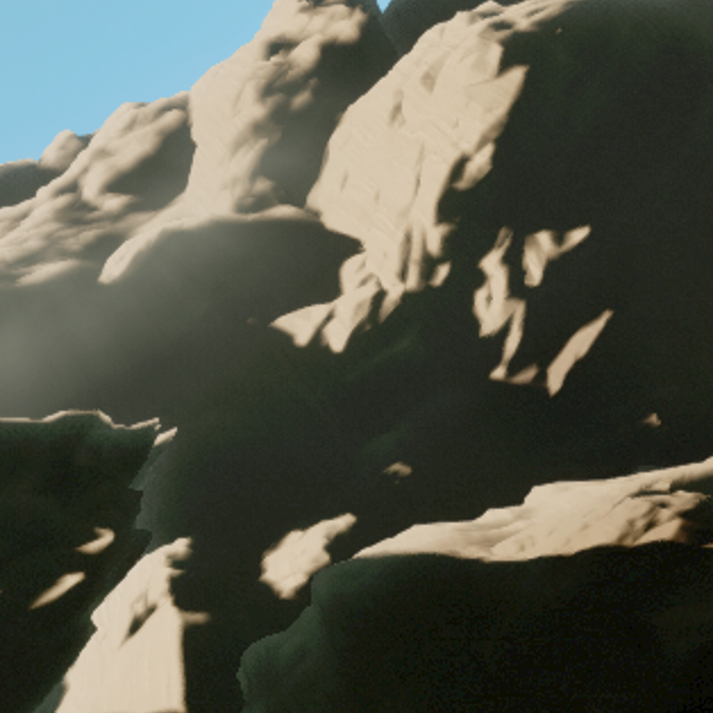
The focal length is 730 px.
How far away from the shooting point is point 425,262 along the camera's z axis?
56.0 m

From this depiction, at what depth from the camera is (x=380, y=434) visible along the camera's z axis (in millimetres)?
52474

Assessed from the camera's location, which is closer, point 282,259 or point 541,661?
point 541,661

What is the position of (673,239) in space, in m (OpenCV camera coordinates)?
(23.28, -8.81, 52.16)

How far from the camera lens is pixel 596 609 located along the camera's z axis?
58.7ft

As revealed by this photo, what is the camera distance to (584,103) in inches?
2204

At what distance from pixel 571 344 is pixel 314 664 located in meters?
34.5

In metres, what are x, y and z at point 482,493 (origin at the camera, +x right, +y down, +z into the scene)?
(7.99, 8.22, 47.46)

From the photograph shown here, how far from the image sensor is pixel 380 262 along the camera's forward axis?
5771 cm

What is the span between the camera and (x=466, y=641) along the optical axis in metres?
19.5

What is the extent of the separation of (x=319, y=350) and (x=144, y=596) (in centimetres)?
2105

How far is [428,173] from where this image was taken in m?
54.8

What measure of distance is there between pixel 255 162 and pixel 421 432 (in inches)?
1399

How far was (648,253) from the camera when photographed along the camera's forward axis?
5149 cm

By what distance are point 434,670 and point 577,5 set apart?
181 feet

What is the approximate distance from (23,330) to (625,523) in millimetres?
59174

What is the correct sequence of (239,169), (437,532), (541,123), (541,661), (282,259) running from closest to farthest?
(541,661) → (437,532) → (541,123) → (282,259) → (239,169)

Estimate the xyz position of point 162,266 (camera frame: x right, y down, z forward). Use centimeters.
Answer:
(-1798, -874, 6734)

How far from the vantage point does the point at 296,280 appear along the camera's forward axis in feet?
214

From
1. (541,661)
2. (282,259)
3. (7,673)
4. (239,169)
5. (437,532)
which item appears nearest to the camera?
(7,673)

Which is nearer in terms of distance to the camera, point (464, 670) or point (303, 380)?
point (464, 670)

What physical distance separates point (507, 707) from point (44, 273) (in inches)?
2515

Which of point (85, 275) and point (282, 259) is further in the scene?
point (85, 275)
